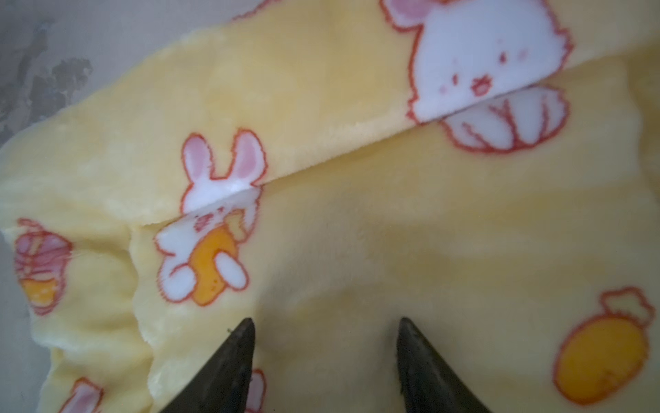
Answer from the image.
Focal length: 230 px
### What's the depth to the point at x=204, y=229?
~4.2 inches

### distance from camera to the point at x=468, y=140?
~3.3 inches

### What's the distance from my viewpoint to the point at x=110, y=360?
~4.7 inches

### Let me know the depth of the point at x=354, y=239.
~3.6 inches

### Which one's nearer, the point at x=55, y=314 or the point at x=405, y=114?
the point at x=405, y=114

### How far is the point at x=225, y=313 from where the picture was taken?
~4.0 inches

